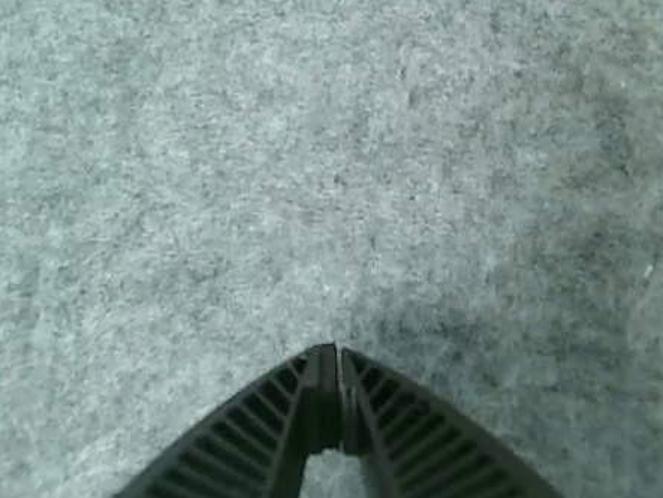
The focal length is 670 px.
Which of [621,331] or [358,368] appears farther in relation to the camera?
[621,331]

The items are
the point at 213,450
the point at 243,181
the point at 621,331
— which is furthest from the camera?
the point at 243,181

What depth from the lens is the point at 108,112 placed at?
0.181 metres

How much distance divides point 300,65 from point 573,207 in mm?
79

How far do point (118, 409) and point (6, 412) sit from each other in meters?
0.026

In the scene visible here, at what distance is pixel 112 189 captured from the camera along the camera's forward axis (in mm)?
175

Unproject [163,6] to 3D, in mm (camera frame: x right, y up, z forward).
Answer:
(-45, 66, 188)

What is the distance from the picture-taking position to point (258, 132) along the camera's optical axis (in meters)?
0.175

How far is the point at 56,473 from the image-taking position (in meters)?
0.156

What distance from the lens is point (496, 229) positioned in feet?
0.525

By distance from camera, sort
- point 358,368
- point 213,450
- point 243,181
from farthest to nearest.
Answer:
point 243,181 > point 358,368 > point 213,450

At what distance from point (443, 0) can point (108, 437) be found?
0.450ft

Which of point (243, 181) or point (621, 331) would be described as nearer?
point (621, 331)

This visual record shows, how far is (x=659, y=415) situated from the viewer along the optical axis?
0.472 feet

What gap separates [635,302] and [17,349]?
145mm

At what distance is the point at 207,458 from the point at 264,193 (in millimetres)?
85

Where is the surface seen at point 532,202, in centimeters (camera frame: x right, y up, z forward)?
(4.9, 1.1, 16.1)

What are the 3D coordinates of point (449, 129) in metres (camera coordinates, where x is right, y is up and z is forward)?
(0.030, 0.030, 0.169)

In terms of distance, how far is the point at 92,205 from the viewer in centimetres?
17.4

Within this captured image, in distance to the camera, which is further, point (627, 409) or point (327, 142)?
point (327, 142)

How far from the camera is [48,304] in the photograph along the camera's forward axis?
168 mm

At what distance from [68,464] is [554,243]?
12.2 centimetres

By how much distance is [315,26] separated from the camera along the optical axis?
182 millimetres
